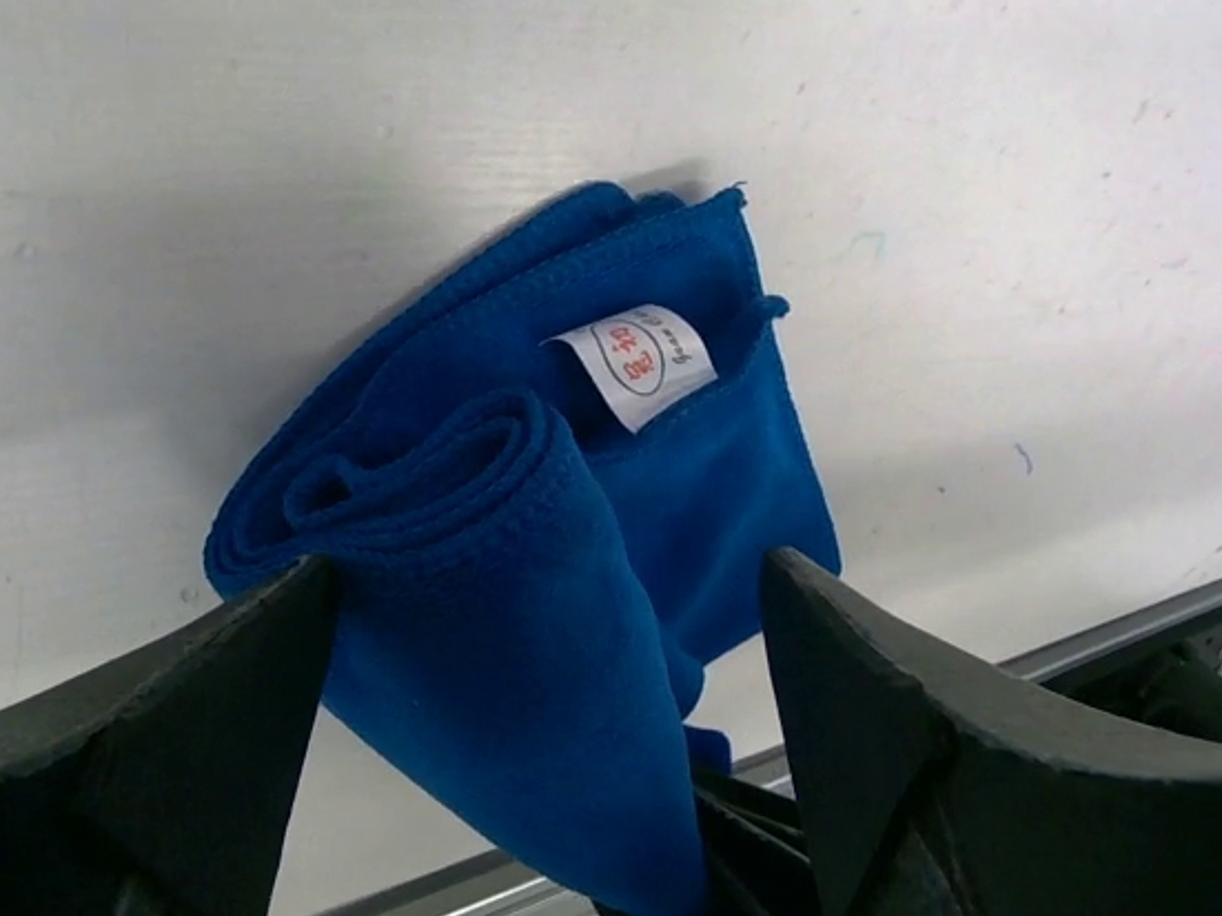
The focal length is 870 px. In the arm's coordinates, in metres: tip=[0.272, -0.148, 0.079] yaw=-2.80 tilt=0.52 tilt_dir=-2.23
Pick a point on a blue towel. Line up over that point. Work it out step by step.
Blue towel: pixel (546, 564)
Spot straight below the gripper: (550, 560)
Offset right in the image ≈ -0.003 m
Offset up in the image ≈ 0.009 m
Image right, in the arm's axes = (cos(yaw), sin(yaw)) = (cos(-2.80), sin(-2.80)) = (-0.942, -0.335)
Image up, in the arm's axes = (-sin(yaw), cos(yaw)) = (0.335, -0.942)
Move = offset right × image right + offset up × image up = -0.003 × (-0.942, -0.335) + 0.009 × (0.335, -0.942) = (0.006, -0.007) m
Target = tip + move = (0.272, -0.148) + (0.006, -0.007) = (0.278, -0.155) m
Distance to move = √(0.006² + (-0.007)²) = 0.009 m
Already lined up (within 0.02 m)? 0.009 < 0.02, so yes
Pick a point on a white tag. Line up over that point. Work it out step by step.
White tag: pixel (644, 355)
Spot straight below the gripper: (550, 560)
Offset right in the image ≈ 0.039 m
Offset up in the image ≈ 0.012 m
Image right, in the arm's axes = (cos(yaw), sin(yaw)) = (cos(-2.80), sin(-2.80)) = (-0.942, -0.335)
Image up, in the arm's axes = (-sin(yaw), cos(yaw)) = (0.335, -0.942)
Move = offset right × image right + offset up × image up = 0.039 × (-0.942, -0.335) + 0.012 × (0.335, -0.942) = (-0.033, -0.024) m
Target = tip + move = (0.272, -0.148) + (-0.033, -0.024) = (0.239, -0.172) m
Distance to move = √((-0.033)² + (-0.024)²) = 0.041 m
Already lined up (within 0.02 m)? 0.041 ≥ 0.02, so no
